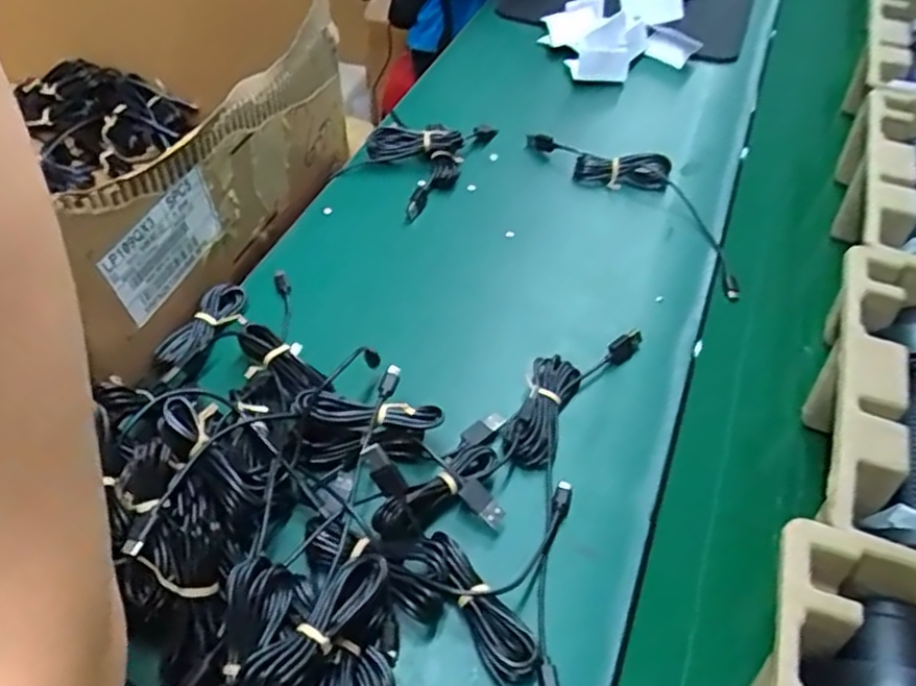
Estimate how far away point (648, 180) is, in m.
0.662
